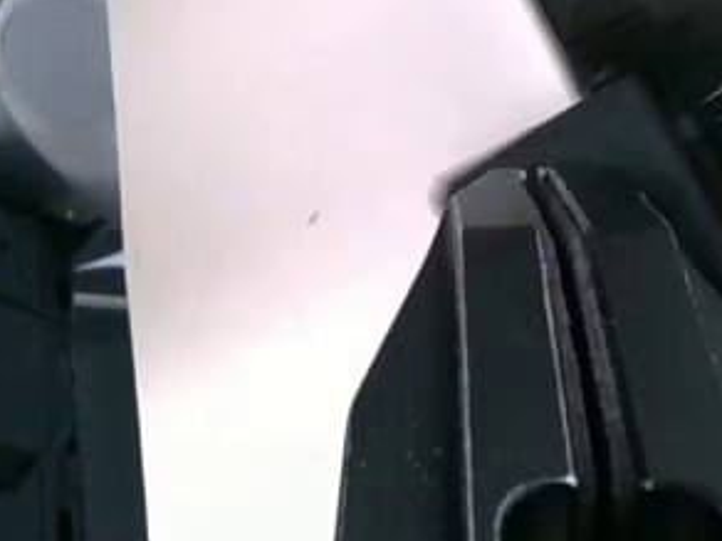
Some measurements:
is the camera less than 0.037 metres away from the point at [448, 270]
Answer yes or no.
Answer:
No
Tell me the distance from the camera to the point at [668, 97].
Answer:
0.096 metres
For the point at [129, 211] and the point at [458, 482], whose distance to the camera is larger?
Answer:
The point at [129, 211]
